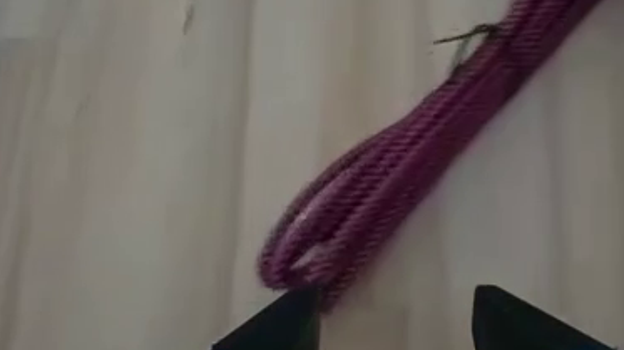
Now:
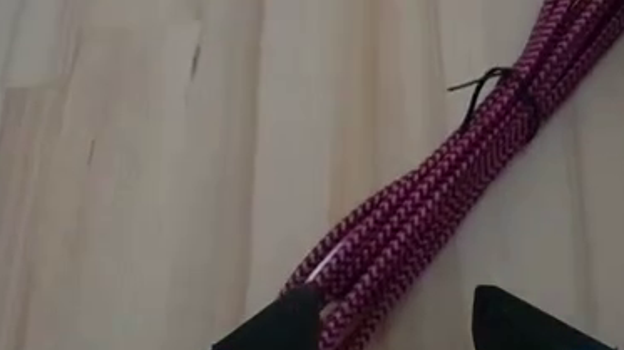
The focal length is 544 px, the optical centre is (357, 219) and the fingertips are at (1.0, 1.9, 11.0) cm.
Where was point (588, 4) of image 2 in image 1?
out of view
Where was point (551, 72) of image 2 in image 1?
[535, 30]
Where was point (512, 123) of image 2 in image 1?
[495, 78]
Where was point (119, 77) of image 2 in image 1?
[113, 32]
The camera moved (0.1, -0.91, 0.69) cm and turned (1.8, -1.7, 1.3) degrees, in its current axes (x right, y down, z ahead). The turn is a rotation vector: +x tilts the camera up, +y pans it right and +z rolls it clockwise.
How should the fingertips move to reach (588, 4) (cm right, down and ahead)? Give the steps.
Same point in image 1: out of view, so can't triangulate
Depth ≈ 14.1 cm
Right of the camera = (x - centre x) * depth / focal length = (588 - 357) * 14.1 / 544 = 6.0 cm
Down from the camera = (y - centre y) * depth / focal length = (4 - 219) * 14.1 / 544 = -5.6 cm
Offset = (right, down, depth) - fingertips = (6.0, -5.6, 14.1) - (1.0, 1.9, 11.0) = (5.0, -7.5, 3.1) cm
Between the fingers? no
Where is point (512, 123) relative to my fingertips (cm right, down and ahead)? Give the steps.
Same point in image 1: (495, 78)
Lens distortion: small
Without the rotation = (495, 78) rotated by (-1.8, 1.7, -1.3) degrees = (508, 92)
Parallax in y = 92 - 123 = -31 px
Pixels from centre = 92 - 219 = -127 px
Depth = (focal length * move down - pixels from centre * move ahead) / parallax = (544 * (-0.91) - (-127) * 0.69) / (-31) = (-495.04 - (-87.63)) / (-31) = -407.41 / (-31) = 13.1 cm
Right of the camera = (x - centre x) * depth / focal length = (512 - 357) * 13.1 / 544 = 3.7 cm
Down from the camera = (y - centre y) * depth / focal length = (123 - 219) * 13.1 / 544 = -2.3 cm
Offset = (right, down, depth) - fingertips = (3.7, -2.3, 13.1) - (1.0, 1.9, 11.0) = (2.7, -4.2, 2.1) cm
Between the fingers? no
